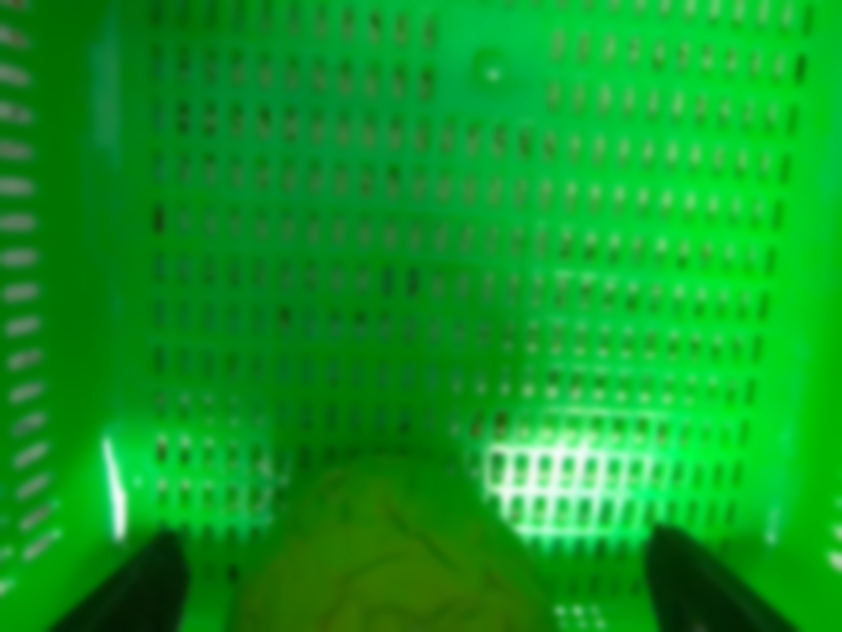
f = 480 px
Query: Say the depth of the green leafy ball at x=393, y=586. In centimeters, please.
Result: 8.1 cm
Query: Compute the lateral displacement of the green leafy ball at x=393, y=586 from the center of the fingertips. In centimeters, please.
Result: left 0.3 cm
